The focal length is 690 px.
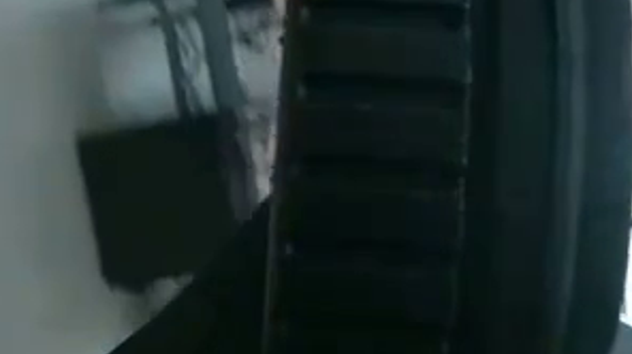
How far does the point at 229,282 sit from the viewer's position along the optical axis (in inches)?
2.99

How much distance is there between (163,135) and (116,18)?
802 millimetres

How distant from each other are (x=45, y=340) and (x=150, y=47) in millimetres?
1528

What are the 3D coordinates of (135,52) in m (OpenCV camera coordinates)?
(-0.838, -0.582, 3.172)

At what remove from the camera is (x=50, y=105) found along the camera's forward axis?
2.502m

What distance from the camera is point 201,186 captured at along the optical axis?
259.9cm

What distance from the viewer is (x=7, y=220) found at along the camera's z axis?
2.180 meters

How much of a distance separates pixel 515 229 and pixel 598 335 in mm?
13

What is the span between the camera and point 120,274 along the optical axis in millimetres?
2669

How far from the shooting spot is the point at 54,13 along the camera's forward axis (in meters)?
2.620

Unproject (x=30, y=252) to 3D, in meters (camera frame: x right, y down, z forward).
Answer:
(-0.926, 0.242, 2.268)

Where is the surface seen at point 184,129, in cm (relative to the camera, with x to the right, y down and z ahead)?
(-49.0, -18.3, 258.4)

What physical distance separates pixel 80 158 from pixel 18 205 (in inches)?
17.11

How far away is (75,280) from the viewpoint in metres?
2.494

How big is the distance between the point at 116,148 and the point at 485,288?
2675 mm

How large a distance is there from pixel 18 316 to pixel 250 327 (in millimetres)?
2325

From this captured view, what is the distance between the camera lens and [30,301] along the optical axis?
7.337ft

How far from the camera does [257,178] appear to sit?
288.5 centimetres
